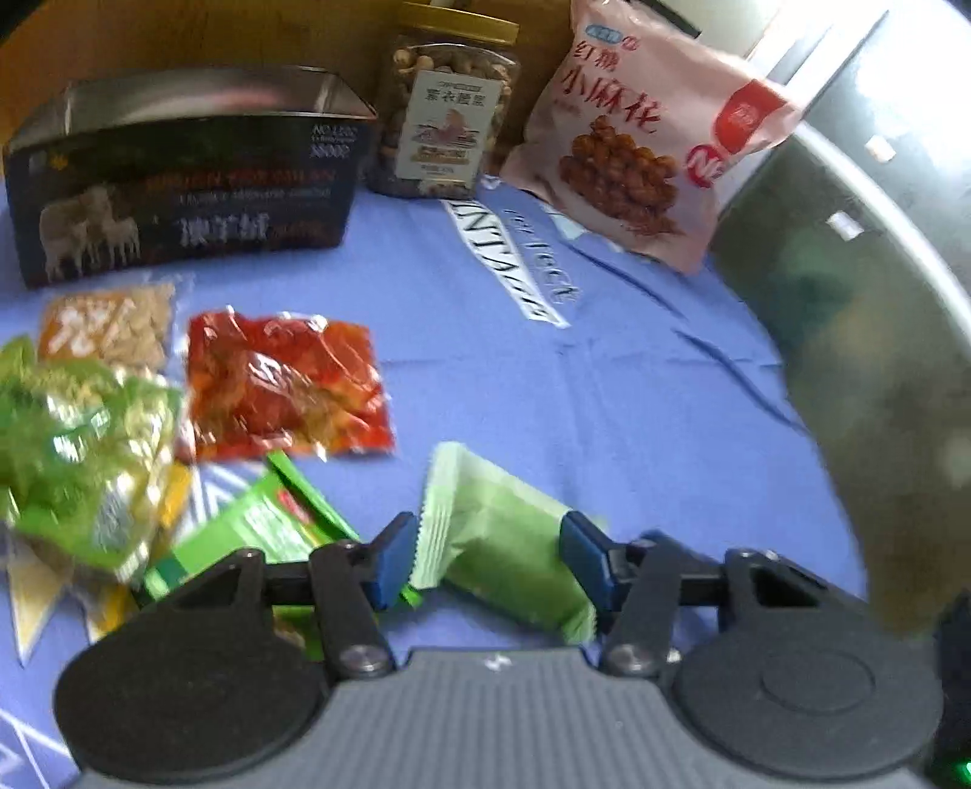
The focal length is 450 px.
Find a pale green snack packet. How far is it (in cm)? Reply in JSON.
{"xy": [490, 530], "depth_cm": 13.2}
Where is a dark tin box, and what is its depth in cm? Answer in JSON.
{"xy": [183, 162], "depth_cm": 14.5}
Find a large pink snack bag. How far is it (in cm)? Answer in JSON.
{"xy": [645, 113], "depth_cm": 30.0}
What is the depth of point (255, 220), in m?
0.194
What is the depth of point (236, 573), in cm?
7.9
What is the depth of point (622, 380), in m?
0.263
